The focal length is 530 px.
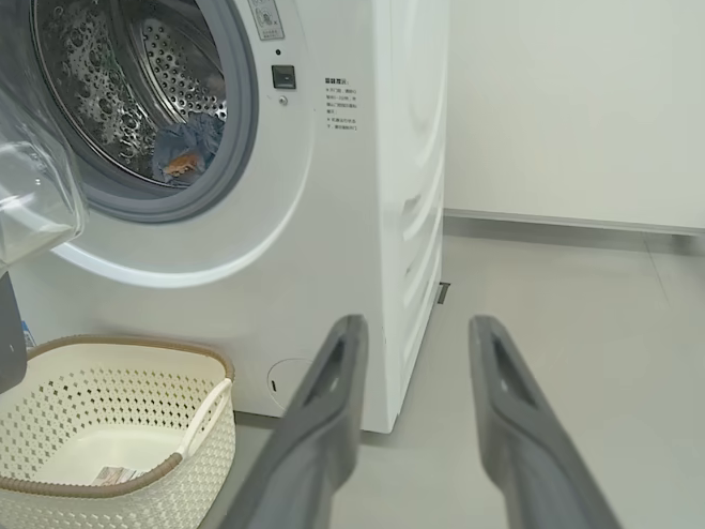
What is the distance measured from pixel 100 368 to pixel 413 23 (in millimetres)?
560

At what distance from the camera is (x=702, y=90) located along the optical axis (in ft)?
2.933

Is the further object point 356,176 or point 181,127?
point 181,127

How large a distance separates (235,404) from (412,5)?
516mm

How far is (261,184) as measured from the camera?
0.542 metres

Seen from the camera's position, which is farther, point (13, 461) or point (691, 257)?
point (691, 257)

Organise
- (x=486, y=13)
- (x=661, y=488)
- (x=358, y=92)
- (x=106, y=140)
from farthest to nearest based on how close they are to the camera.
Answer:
(x=486, y=13), (x=106, y=140), (x=661, y=488), (x=358, y=92)

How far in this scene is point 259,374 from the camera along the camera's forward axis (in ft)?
2.153

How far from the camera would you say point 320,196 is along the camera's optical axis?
51.1 cm

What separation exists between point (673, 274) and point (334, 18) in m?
0.898

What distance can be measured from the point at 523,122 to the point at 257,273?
67.4 cm

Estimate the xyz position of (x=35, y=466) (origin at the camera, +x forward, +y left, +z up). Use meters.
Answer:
(0.655, 0.383, -0.245)

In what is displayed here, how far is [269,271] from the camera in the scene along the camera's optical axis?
572 millimetres

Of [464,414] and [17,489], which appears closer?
[17,489]

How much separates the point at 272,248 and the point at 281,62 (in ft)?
0.597

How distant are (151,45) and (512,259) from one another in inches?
29.90

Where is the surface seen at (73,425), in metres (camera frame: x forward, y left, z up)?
(0.703, 0.361, -0.209)

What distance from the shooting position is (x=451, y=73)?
0.997 m

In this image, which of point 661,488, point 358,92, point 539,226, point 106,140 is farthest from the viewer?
point 539,226

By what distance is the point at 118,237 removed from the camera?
63.2 centimetres

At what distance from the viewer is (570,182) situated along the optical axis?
104.8cm

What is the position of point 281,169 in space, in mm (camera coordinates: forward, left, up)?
(525, 68, 92)

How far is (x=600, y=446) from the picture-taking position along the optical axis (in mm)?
651
